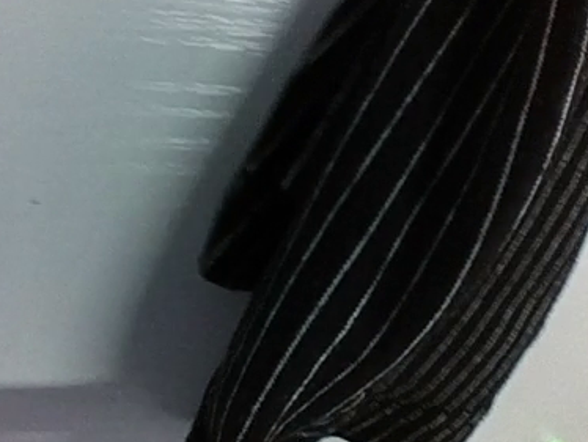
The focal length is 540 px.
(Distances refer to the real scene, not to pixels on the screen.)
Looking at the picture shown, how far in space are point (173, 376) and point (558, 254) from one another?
0.090 meters

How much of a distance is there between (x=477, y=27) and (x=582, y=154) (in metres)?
0.048

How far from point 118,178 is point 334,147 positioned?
3.4 cm

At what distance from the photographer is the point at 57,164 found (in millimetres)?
74

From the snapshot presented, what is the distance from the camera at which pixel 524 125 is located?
8.2 cm

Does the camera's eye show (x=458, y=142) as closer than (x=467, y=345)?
Yes

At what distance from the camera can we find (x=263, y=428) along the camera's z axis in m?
0.085

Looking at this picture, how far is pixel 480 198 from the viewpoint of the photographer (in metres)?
0.085

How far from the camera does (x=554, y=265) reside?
11.8 cm

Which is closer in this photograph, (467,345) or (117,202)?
(117,202)

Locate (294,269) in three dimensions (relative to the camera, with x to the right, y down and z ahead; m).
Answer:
(0.000, 0.008, 0.085)

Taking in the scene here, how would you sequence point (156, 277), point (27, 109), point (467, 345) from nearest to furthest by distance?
1. point (27, 109)
2. point (156, 277)
3. point (467, 345)

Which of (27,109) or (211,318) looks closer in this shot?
(27,109)

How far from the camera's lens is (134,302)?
89 millimetres

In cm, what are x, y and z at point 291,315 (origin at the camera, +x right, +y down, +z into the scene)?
(0.0, 1.5, 8.6)

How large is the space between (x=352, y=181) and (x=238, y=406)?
0.041 m

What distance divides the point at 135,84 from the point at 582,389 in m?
0.201

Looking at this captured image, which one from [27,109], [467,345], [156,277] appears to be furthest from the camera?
[467,345]

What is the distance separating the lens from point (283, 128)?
8.4 centimetres

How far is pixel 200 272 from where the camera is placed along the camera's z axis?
0.301ft

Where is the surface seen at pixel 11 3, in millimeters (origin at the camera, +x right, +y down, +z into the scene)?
(-38, -29, 62)

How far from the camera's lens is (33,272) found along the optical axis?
0.080 metres

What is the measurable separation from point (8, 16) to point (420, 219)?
0.230ft
